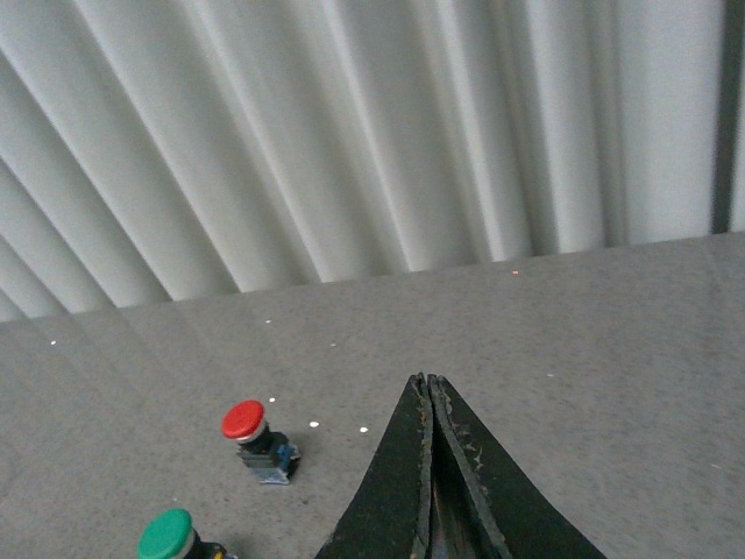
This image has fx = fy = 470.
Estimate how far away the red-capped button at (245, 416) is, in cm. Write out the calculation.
Physical size: about 3.7 cm
Endpoints: (226, 437), (260, 402)
Size in the image = sqrt((260 - 226)^2 + (437 - 402)^2) = 49 px
Depth = focal length * physical size / size in the image = 470 * 3.7 / 49 = 35.5 cm
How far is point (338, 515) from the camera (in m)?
0.360
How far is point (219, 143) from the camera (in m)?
0.611
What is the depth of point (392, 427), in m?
0.079
